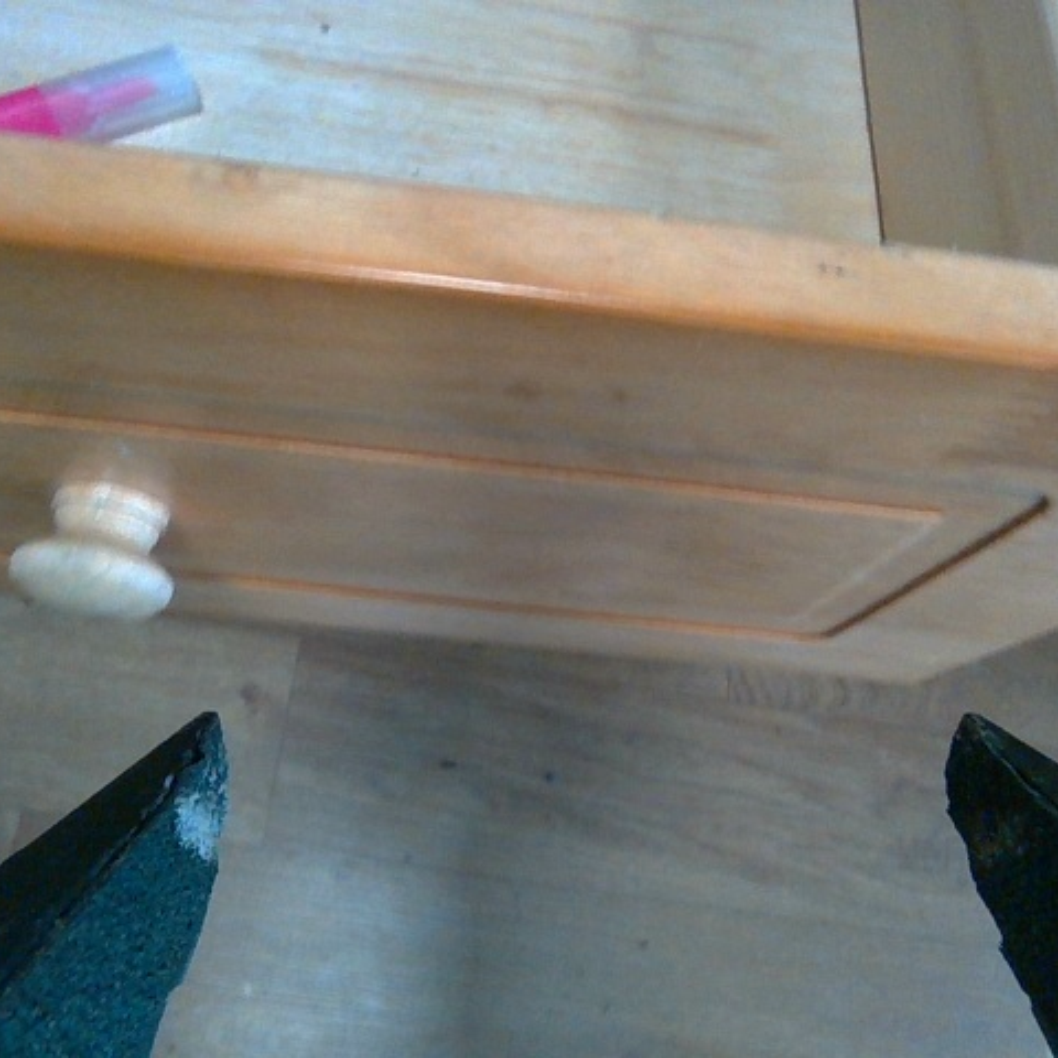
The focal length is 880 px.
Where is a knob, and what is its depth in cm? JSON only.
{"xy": [95, 571], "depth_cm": 13.6}
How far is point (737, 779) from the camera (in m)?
0.473
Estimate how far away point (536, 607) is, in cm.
18.4
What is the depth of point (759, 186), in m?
0.233
